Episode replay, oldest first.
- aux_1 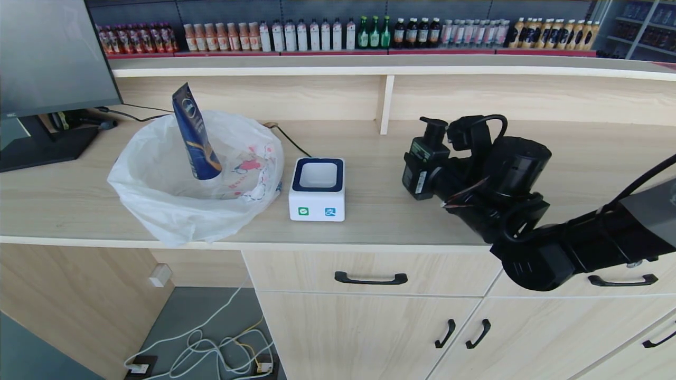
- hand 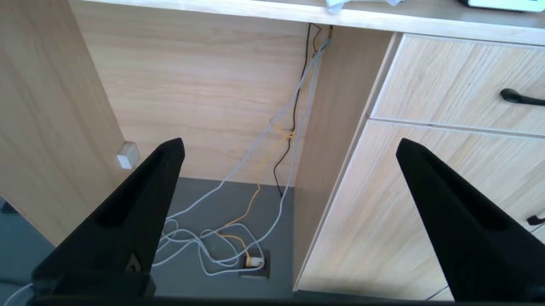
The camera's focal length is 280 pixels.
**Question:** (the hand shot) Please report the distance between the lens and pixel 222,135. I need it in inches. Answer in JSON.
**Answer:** {"answer_in": 44.1}

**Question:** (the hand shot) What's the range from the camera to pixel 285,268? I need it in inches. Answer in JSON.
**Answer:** {"answer_in": 42.8}

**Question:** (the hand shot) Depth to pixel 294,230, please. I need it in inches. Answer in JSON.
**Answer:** {"answer_in": 45.1}

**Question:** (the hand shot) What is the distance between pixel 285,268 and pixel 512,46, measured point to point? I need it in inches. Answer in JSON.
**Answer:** {"answer_in": 38.1}

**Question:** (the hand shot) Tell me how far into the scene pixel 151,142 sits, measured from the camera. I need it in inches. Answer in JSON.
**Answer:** {"answer_in": 46.5}

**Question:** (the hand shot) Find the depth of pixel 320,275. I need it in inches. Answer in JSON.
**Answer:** {"answer_in": 33.6}

